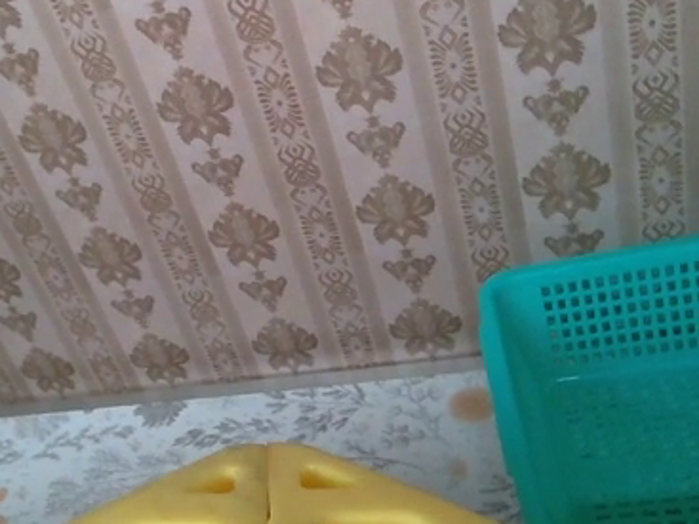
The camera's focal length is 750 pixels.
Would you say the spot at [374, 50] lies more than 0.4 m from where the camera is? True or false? True
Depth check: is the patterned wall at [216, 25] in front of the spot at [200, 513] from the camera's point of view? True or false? False
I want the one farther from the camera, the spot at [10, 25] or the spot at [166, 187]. The spot at [166, 187]
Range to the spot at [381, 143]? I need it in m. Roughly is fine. 0.62 m
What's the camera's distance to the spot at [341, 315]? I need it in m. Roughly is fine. 0.73 m
